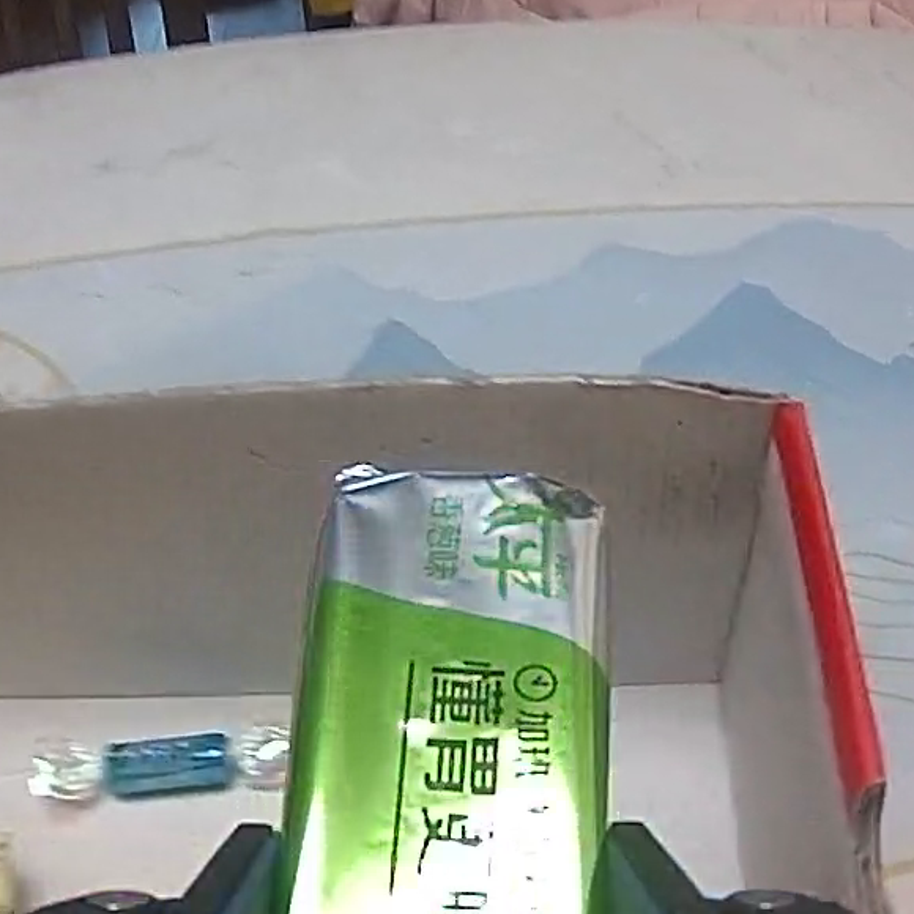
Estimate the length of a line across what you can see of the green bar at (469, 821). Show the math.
Real size: about 3.9 cm
Edges: (284, 817), (607, 824)
Size in the image = sqrt((607 - 284)^2 + (824 - 817)^2) = 323 px
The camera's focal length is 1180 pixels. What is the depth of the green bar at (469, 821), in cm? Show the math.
Depth = focal length * real size / size in the image = 1180 * 3.9 / 323 = 14.2 cm
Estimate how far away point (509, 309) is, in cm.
42.3
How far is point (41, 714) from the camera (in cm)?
32.1
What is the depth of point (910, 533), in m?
0.352
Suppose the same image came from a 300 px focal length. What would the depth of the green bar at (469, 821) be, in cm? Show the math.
Depth = focal length * real size / size in the image = 300 * 3.9 / 323 = 3.6 cm
